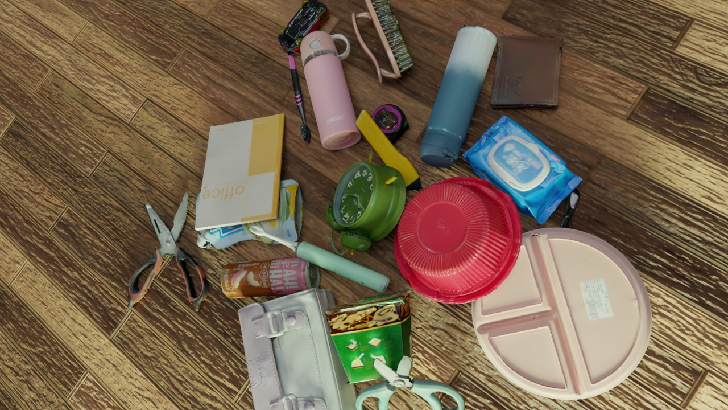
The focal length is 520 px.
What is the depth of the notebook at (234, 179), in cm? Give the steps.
Edges: (240, 121), (240, 224)
Physical span across the view ≈ 17.3 cm
Span in the image = 224 − 121 = 103 px
Depth = focal length × physical span / span in the image = 520 × 17.3 / 103 = 87.3 cm
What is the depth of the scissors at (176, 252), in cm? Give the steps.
Edges: (187, 194), (187, 298)
Physical span across the view ≈ 18.0 cm
Span in the image = 298 − 194 = 104 px
Depth = focal length × physical span / span in the image = 520 × 18.0 / 104 = 90.0 cm
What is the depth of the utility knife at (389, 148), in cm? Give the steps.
Edges: (358, 117), (420, 189)
Physical span across the view ≈ 14.8 cm
Span in the image = √((420 − 358)² + (189 − 117)²) = 95 px
Depth = focal length × physical span / span in the image = 520 × 14.8 / 95 = 81.0 cm
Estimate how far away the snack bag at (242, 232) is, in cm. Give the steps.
Edges: (199, 231), (302, 222)
Physical span across the view ≈ 17.2 cm
Span in the image = √((302 − 199)² + (231 − 222)²) = 103 px
Depth = focal length × physical span / span in the image = 520 × 17.2 / 103 = 86.8 cm
